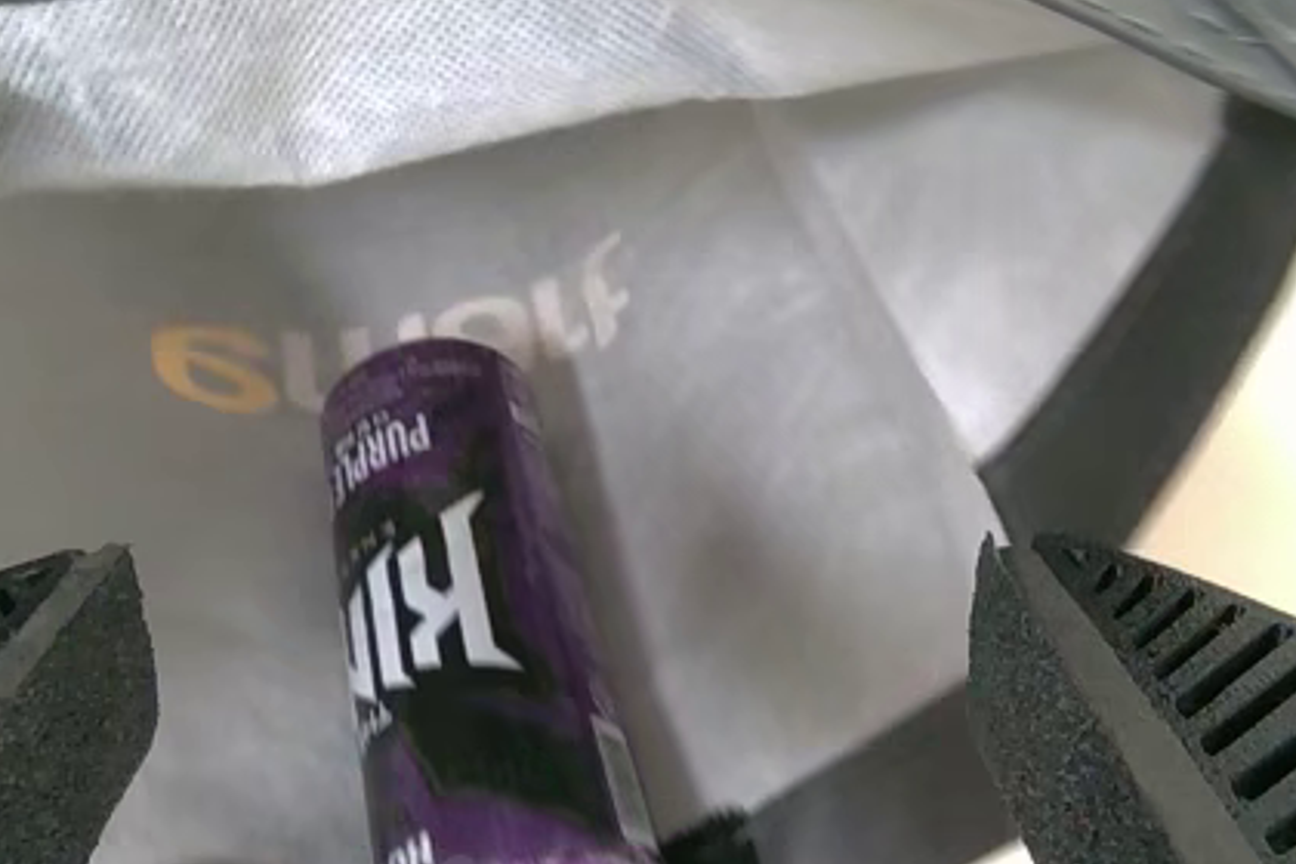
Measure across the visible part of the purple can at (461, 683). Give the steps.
True size ≈ 5.0 cm
Edge pixels: (356, 709), (593, 652)
Apparent size = √((593 − 356)² + (709 − 652)²) = 244 px
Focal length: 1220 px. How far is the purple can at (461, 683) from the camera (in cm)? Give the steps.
Depth = focal length × true size ÷ apparent size = 1220 × 5.0 ÷ 244 = 25.0 cm
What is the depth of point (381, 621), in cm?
25.5
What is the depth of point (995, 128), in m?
0.171
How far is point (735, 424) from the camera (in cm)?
28.5
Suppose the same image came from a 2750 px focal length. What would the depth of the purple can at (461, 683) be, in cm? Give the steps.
Depth = focal length × true size ÷ apparent size = 2750 × 5.0 ÷ 244 = 56.4 cm
